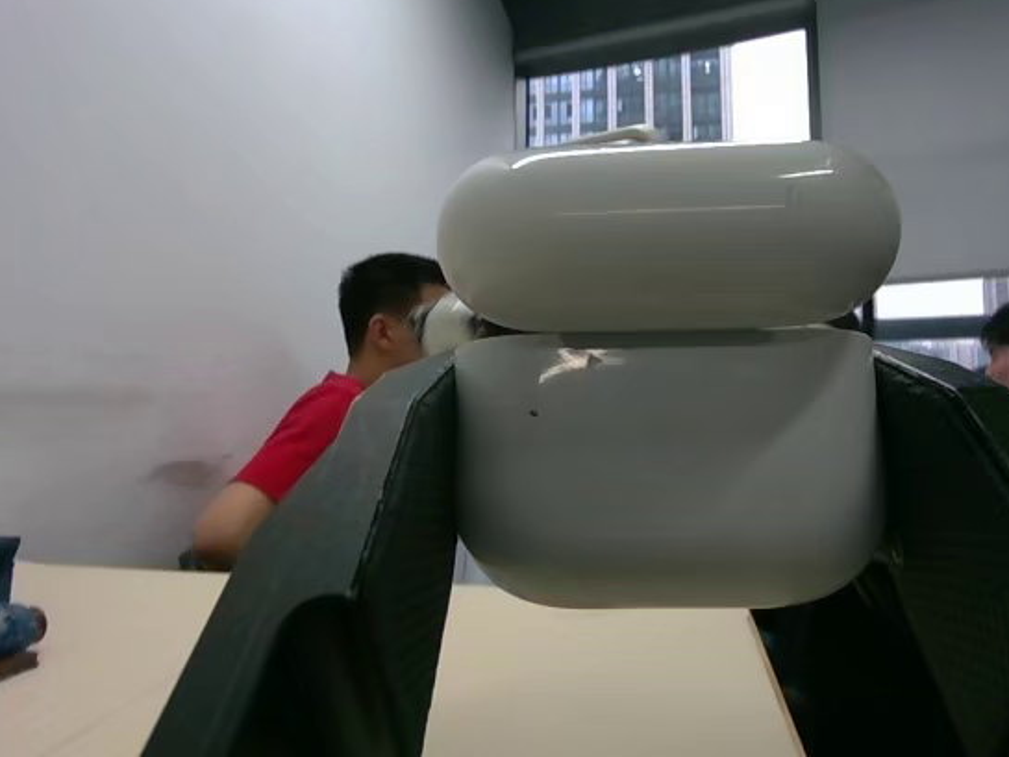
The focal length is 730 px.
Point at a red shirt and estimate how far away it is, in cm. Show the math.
Pixel: (304, 434)
Edge pixels: (261, 489), (349, 377)
Apparent span = √((349 − 261)² + (489 − 377)²) = 142 px
True span ≈ 18.7 cm
Distance from the camera = focal length × true span / apparent span = 730 × 18.7 / 142 = 96.1 cm
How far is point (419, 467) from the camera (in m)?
0.076
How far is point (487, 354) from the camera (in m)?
0.091
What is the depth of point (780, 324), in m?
0.084
